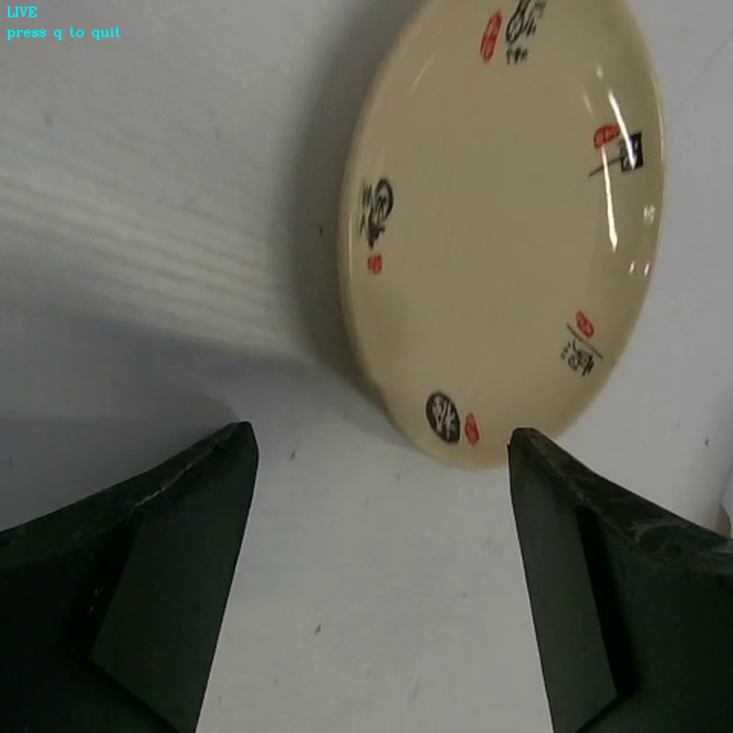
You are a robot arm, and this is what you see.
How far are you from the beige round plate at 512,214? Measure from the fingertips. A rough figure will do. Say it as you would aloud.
nine centimetres
